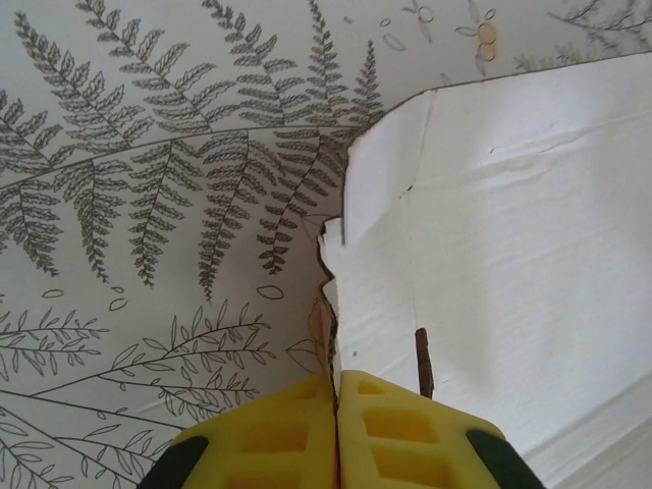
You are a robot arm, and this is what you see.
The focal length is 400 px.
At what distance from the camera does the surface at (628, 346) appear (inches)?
8.1 inches
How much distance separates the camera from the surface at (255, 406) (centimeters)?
7.4 centimeters
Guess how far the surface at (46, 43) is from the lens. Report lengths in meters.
0.112 meters
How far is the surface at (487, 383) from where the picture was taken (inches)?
6.7 inches
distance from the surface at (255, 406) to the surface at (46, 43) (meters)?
0.117 meters
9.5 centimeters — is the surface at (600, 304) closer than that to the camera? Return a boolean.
false
